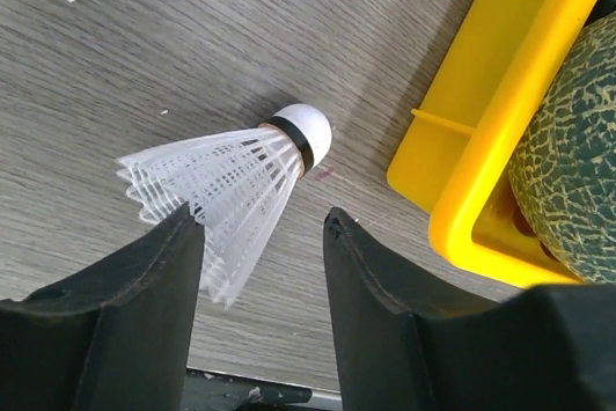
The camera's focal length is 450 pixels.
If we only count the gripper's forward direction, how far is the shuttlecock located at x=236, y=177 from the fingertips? about 0.6 in
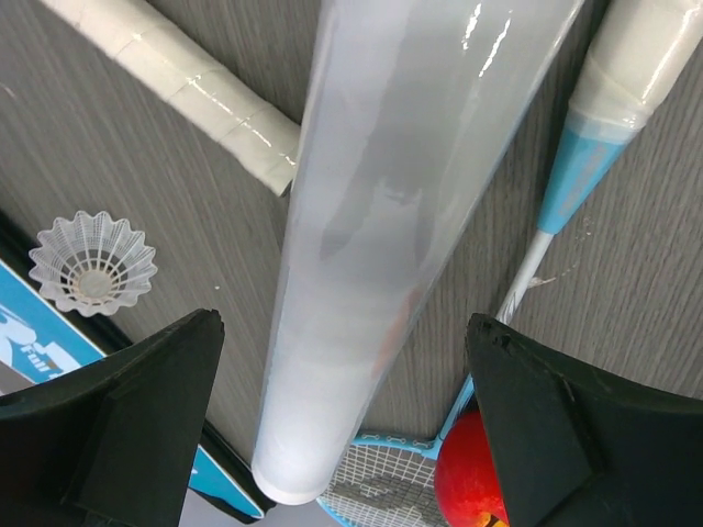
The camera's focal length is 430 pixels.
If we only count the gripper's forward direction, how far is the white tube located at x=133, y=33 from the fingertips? about 3.5 in
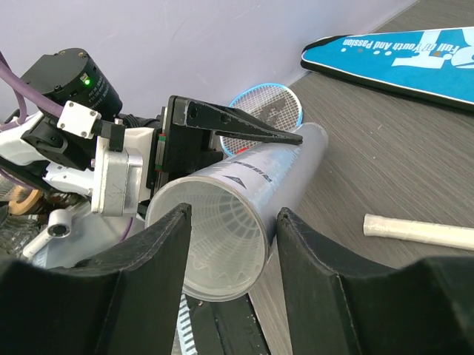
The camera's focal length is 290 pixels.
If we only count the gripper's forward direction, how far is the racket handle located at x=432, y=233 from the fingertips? about 3.8 in
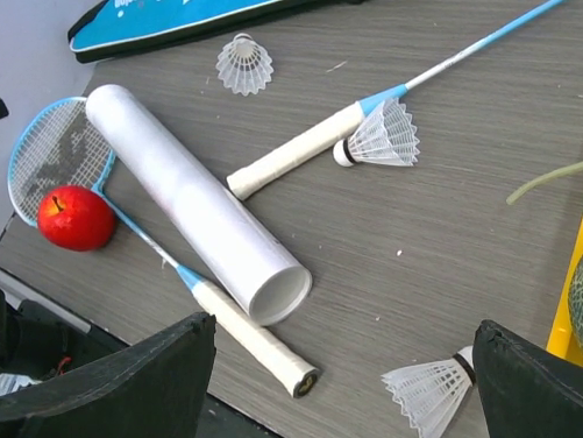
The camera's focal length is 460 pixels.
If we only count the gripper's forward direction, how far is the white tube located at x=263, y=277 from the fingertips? about 6.3 in
